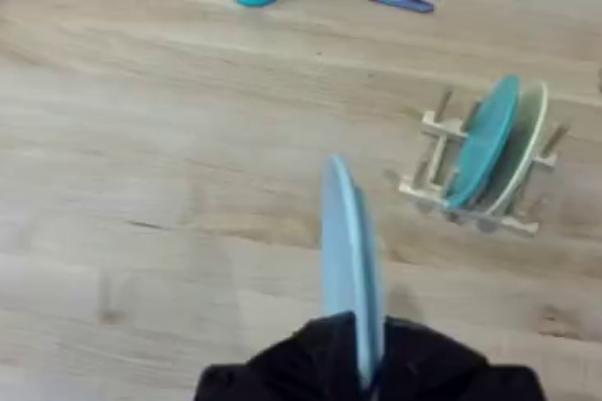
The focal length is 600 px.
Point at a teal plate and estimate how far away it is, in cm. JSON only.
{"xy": [489, 139], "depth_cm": 44.7}
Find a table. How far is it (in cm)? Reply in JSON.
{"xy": [79, 213], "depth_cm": 52.4}
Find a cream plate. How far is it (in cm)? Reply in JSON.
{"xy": [532, 135], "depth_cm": 42.8}
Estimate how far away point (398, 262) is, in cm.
52.6
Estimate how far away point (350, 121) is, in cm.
55.4
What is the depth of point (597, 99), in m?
0.571
